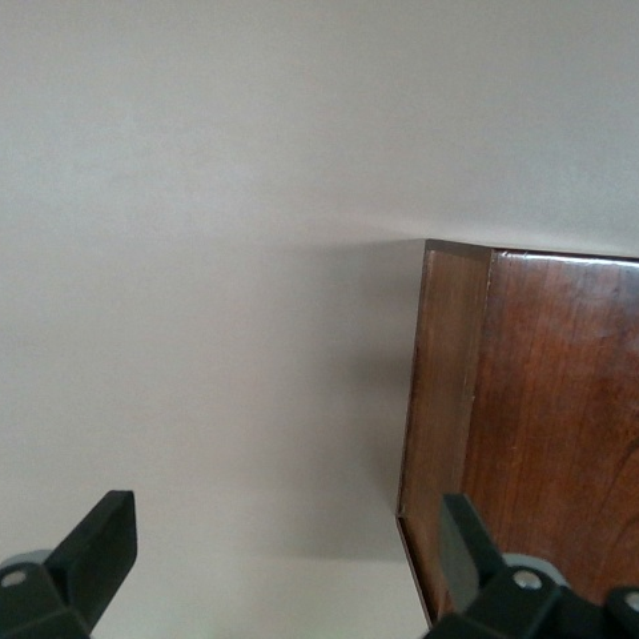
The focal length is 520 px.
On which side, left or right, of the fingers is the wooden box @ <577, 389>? right
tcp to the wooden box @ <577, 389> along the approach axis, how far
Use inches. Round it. 9
